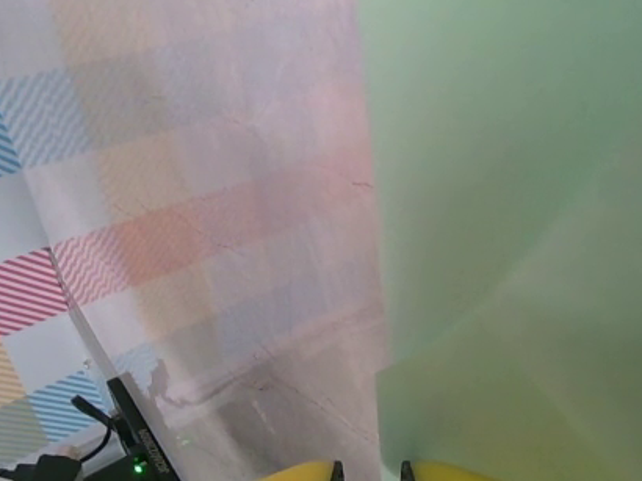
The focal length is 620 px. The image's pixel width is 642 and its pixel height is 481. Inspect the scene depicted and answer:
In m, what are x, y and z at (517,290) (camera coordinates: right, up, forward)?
(0.021, -0.005, 0.065)

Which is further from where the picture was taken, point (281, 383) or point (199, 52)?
point (281, 383)

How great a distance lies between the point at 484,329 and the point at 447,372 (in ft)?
0.041

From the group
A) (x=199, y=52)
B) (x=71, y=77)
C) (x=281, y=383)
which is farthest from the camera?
(x=71, y=77)

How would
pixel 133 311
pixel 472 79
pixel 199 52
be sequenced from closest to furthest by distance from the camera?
pixel 472 79 < pixel 199 52 < pixel 133 311

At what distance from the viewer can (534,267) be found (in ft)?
0.202

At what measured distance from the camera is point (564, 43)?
50 millimetres

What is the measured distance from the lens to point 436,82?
0.211ft

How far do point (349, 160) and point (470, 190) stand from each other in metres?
0.026

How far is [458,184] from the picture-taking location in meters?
0.067

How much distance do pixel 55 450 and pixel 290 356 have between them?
741 millimetres

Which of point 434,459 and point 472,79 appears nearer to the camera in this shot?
point 472,79

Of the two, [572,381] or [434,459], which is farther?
[434,459]

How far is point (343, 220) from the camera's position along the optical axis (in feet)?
0.312

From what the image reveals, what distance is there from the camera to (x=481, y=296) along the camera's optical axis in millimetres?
70

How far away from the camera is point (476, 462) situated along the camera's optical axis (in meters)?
0.084

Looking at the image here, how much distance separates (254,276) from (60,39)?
0.449 ft

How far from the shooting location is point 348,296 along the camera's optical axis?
103 millimetres

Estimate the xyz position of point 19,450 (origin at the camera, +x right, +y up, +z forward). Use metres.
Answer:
(-0.355, -0.248, 0.739)

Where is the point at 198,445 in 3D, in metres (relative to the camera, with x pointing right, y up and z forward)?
(-0.057, -0.096, 0.289)

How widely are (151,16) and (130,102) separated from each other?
0.043 metres

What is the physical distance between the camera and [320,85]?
0.287 ft

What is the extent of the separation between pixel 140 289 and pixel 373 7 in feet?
0.735
